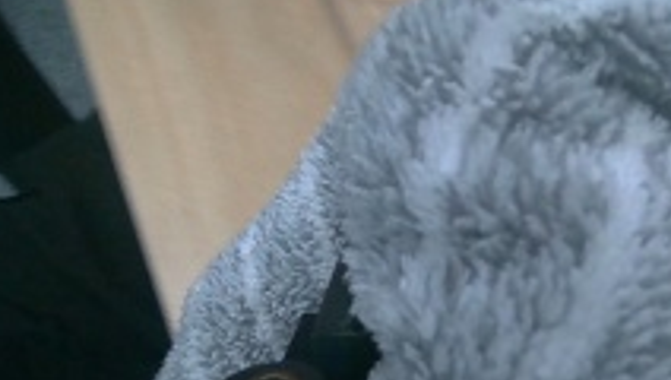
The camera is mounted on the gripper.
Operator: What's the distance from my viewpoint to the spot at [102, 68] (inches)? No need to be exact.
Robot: 9 in
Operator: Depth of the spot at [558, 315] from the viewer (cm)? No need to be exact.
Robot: 6 cm
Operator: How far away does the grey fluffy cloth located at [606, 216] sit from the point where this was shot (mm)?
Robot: 67 mm
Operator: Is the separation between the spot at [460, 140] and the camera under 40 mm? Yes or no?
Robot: No
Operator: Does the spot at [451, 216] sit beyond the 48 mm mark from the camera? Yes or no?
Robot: Yes
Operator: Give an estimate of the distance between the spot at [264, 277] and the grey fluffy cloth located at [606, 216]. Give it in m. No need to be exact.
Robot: 0.05 m
